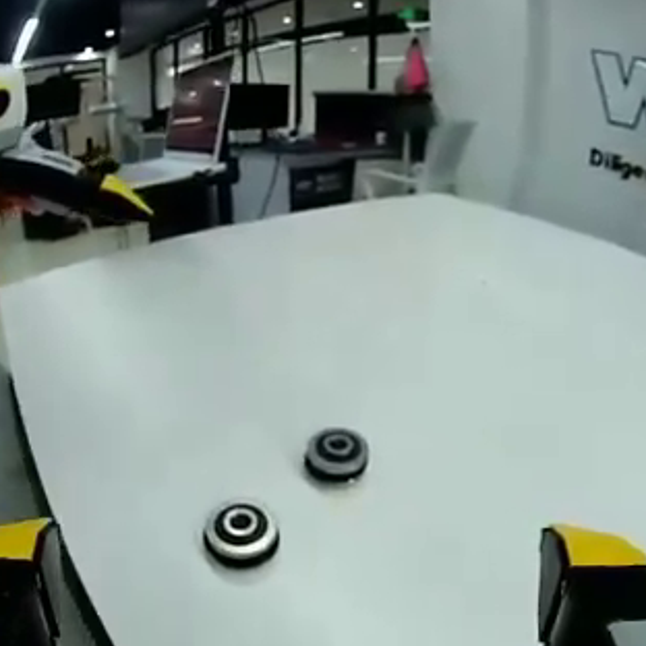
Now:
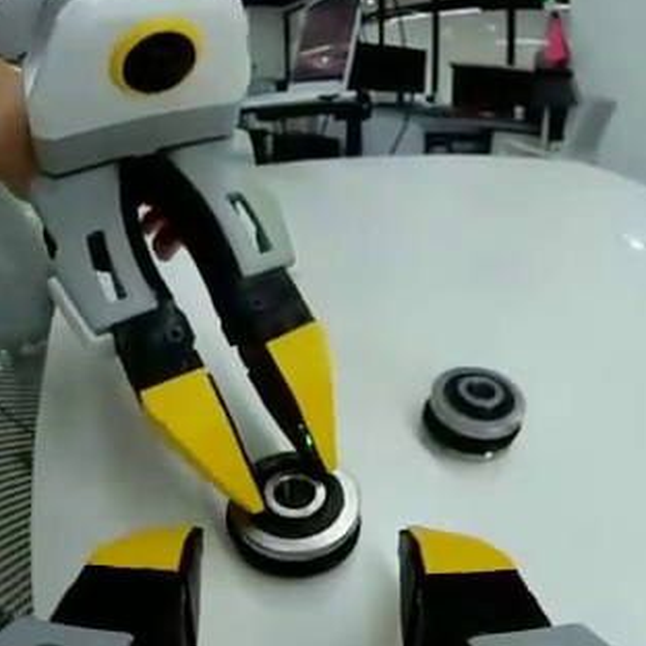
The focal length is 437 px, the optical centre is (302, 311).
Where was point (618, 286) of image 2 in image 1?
[452, 332]
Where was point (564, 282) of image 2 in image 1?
[406, 338]
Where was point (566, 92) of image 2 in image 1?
[426, 114]
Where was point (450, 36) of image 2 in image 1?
[312, 60]
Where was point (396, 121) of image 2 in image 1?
[264, 170]
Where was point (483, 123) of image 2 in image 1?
[345, 154]
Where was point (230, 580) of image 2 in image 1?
[214, 578]
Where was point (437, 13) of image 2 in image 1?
[300, 40]
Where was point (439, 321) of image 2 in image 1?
[309, 390]
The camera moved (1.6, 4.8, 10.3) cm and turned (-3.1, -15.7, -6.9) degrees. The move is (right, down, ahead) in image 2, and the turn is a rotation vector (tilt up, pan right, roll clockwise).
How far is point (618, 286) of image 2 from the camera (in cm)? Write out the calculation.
Match in image 1: (452, 332)
Lens distortion: too large to triangulate
Depth ~ 29.8 cm
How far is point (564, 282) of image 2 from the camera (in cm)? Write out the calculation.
Match in image 1: (406, 338)
Lens distortion: too large to triangulate
Depth ~ 30.3 cm
